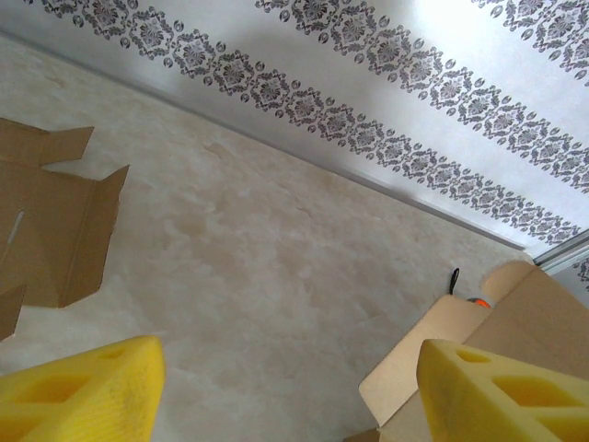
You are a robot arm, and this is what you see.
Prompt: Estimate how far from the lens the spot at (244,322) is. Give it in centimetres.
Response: 38.6 cm

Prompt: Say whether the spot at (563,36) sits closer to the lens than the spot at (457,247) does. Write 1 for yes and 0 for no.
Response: 1

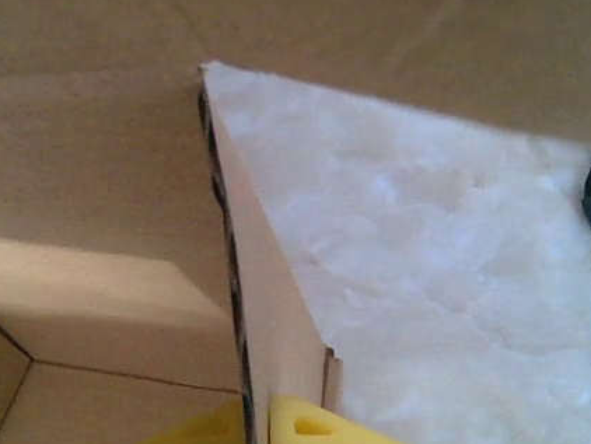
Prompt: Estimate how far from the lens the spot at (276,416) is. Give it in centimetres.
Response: 8.3 cm

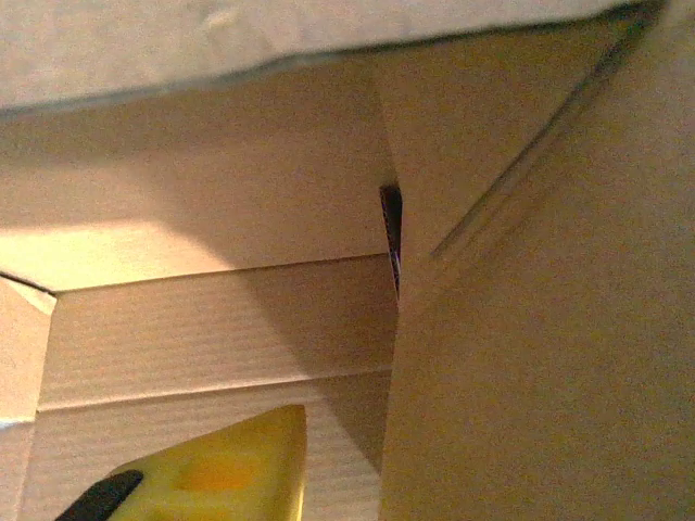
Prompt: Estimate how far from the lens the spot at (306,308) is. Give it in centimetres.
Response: 16.5 cm

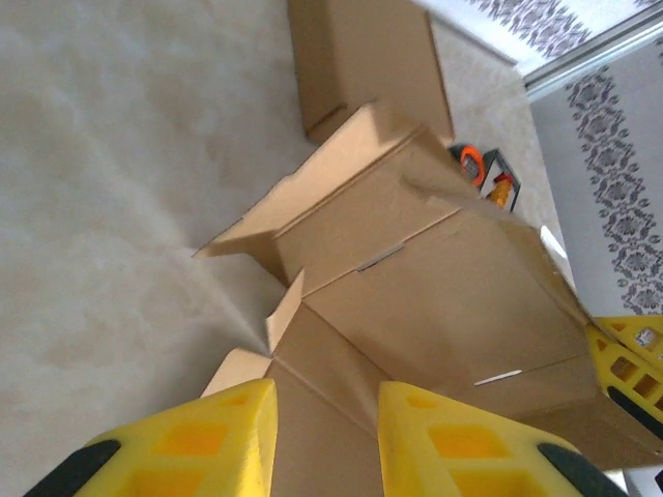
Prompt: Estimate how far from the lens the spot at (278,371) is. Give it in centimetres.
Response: 27.9 cm

